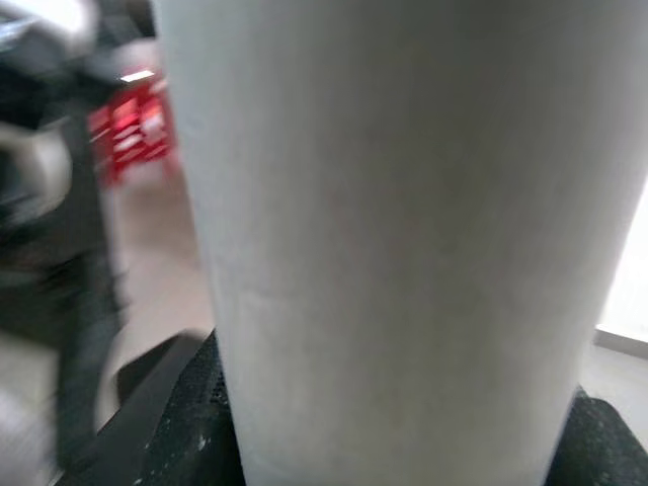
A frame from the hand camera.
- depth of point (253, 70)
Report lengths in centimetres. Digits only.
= 4.4
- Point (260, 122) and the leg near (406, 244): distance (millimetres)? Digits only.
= 21
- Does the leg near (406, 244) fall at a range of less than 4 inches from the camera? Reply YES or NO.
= YES
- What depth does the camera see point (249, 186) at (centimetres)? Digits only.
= 4.9
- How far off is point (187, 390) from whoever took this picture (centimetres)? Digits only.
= 6.6
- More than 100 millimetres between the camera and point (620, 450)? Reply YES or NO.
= NO
